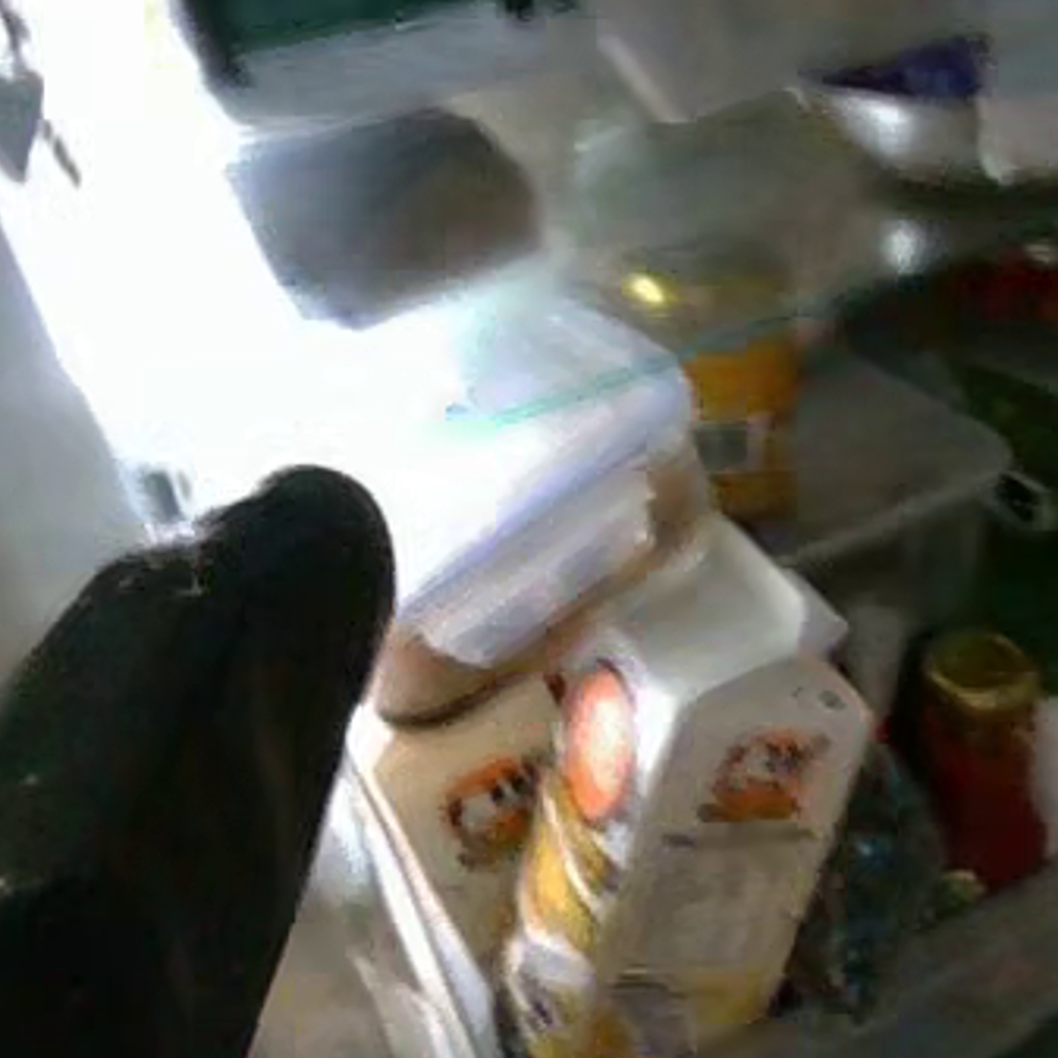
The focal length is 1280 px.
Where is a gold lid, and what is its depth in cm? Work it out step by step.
Location: (987, 676)
Endpoints: (924, 674), (1037, 674)
Size in pixels = 1037 − 924 = 113 px
Real size ≈ 3.8 cm
Depth = focal length × real size / size in pixels = 1280 × 3.8 / 113 = 43.0 cm
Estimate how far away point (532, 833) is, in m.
0.438
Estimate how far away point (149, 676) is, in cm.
6.8
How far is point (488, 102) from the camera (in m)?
0.278
